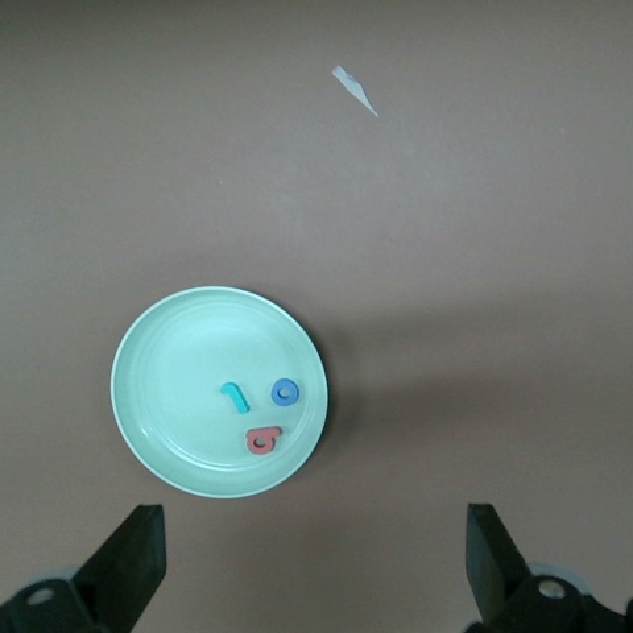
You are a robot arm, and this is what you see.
In the gripper's forward direction, the gap from the tips to the green plate near column 220, row 385 measures 12.5 inches.
Compared with the fingertips, the green plate near column 220, row 385 sits off to the side by 4.4 inches to the left.
